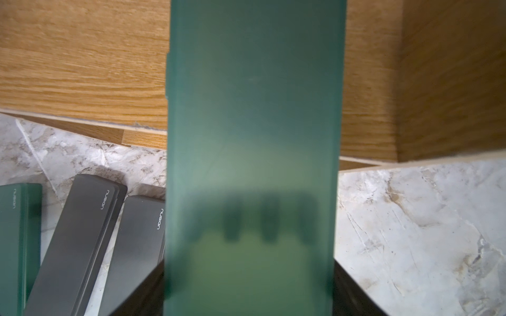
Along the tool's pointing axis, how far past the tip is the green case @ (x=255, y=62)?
1.5 cm
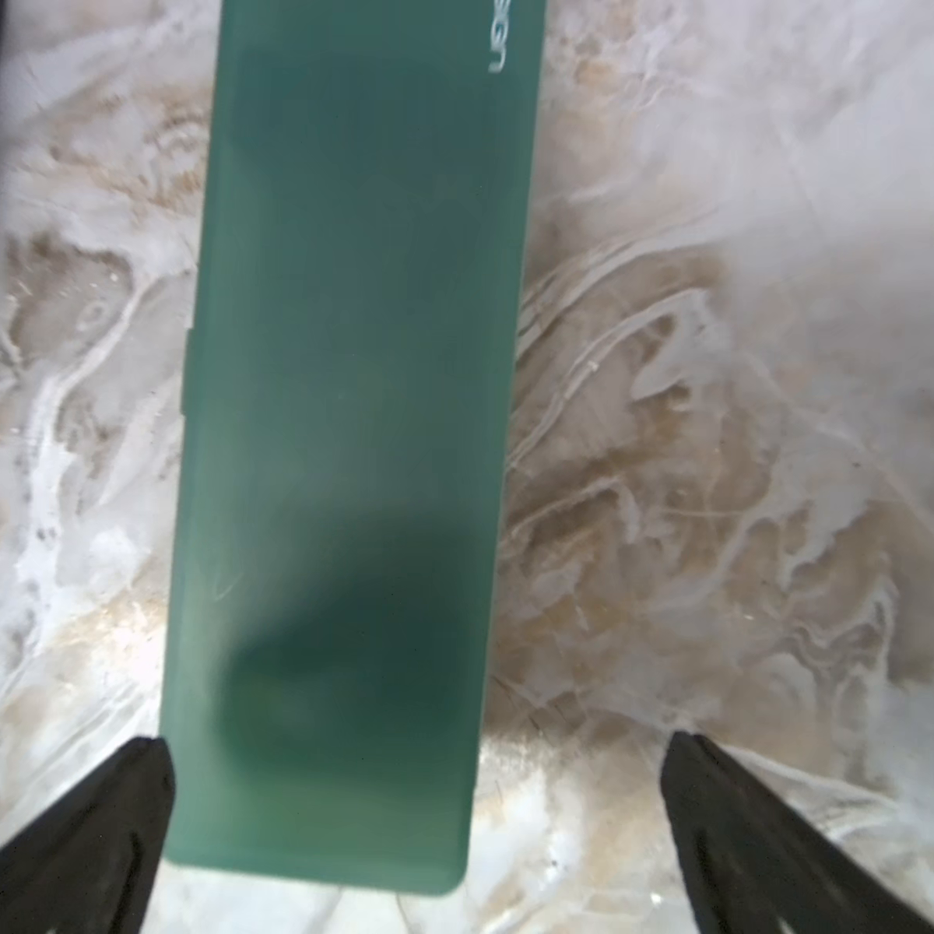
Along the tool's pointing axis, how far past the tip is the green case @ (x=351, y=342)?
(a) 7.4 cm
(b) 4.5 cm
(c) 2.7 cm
(b)
